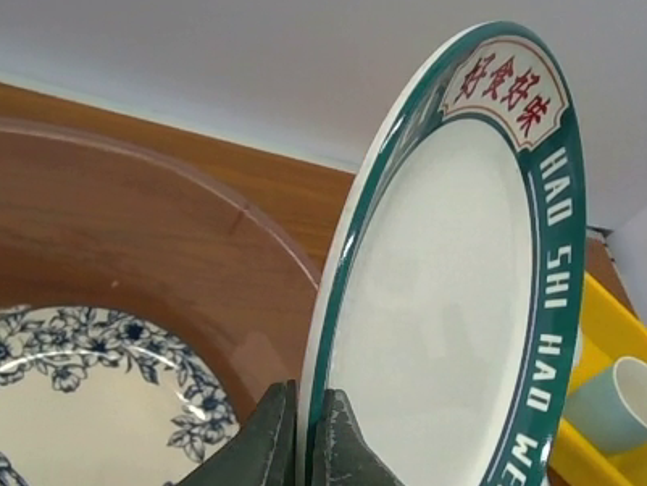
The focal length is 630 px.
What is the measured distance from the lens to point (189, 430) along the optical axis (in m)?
0.456

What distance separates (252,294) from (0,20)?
361mm

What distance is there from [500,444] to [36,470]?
0.302 m

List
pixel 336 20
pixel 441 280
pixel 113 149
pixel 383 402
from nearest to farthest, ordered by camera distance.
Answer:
1. pixel 383 402
2. pixel 441 280
3. pixel 113 149
4. pixel 336 20

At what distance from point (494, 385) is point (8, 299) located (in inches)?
14.72

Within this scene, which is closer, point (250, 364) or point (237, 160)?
point (250, 364)

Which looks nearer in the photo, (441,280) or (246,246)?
(441,280)

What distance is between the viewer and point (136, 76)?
0.648 metres

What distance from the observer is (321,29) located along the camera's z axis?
25.26 inches

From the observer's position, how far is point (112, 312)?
0.472 metres

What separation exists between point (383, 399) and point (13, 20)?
1.802ft

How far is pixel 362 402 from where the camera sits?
17.9cm

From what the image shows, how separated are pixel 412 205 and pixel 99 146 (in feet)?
0.857

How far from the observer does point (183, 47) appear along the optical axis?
63.2 cm

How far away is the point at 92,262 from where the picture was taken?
0.505m

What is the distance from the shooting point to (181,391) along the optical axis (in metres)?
0.471

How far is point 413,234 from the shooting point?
0.202 metres

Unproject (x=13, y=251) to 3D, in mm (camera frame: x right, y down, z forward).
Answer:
(-241, 7, 496)

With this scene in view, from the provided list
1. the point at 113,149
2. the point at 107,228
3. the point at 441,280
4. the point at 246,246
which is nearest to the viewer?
the point at 441,280

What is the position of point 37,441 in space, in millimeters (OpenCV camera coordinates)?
(-188, 131, 408)

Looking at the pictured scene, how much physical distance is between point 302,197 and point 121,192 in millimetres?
295

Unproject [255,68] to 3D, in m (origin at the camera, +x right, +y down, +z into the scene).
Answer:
(-0.069, -0.177, 0.663)

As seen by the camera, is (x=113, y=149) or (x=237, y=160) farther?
(x=237, y=160)
